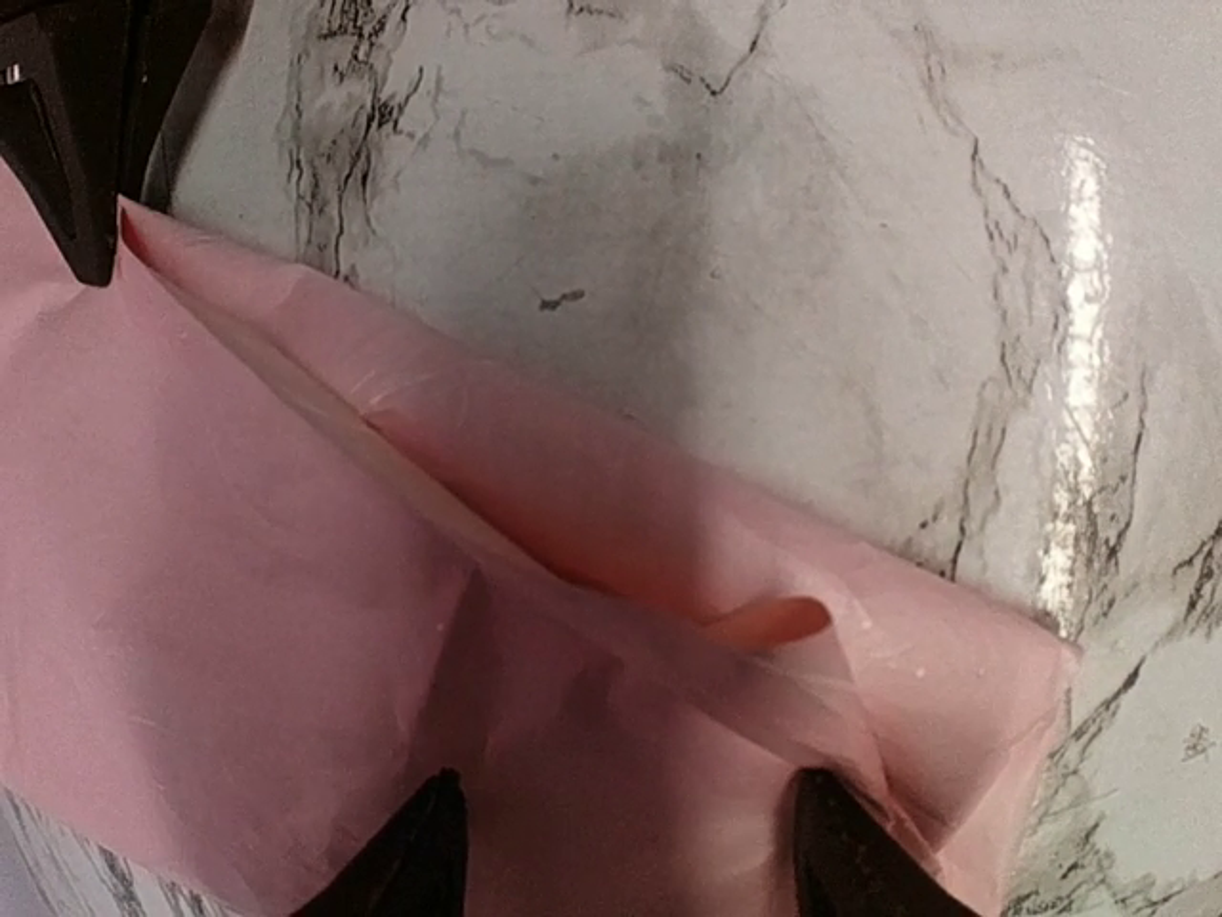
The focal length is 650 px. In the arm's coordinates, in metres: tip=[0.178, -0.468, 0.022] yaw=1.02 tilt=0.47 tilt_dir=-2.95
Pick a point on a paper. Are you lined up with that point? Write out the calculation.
Paper: at (325, 562)
Going straight down, the gripper lands at: (633, 800)
Offset right in the picture ≈ -0.063 m
Offset up in the picture ≈ 0.034 m
Picture right, in the arm's axes = (cos(yaw), sin(yaw)) = (cos(1.02), sin(1.02)) = (0.523, 0.852)
Picture up, in the arm's axes = (-sin(yaw), cos(yaw)) = (-0.852, 0.523)
Move = offset right · picture right + offset up · picture up = -0.063 · (0.523, 0.852) + 0.034 · (-0.852, 0.523) = (-0.062, -0.036) m
Target = tip + move = (0.178, -0.468) + (-0.062, -0.036) = (0.116, -0.504) m
Length of the move = √((-0.062)² + (-0.036)²) = 0.072 m
Lined up (within 0.02 m)? 0.072 ≥ 0.02, so no
